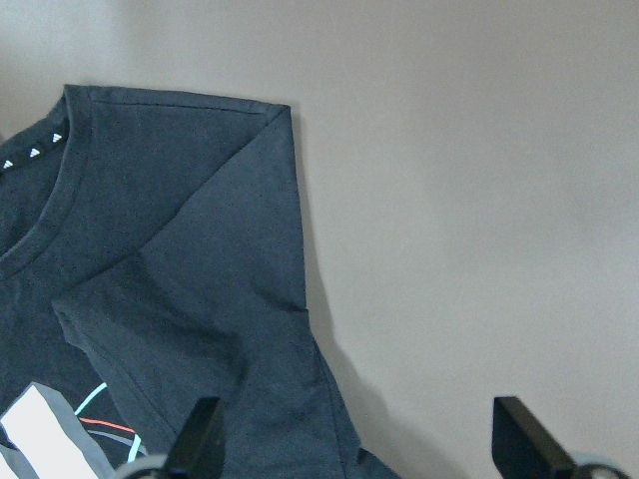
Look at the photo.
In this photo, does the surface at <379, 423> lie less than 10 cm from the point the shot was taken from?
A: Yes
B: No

B

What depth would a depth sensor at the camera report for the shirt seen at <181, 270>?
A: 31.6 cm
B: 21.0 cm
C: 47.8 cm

A

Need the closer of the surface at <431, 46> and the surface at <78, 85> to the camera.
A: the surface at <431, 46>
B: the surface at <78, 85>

A

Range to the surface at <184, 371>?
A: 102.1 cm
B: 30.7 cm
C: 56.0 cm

B

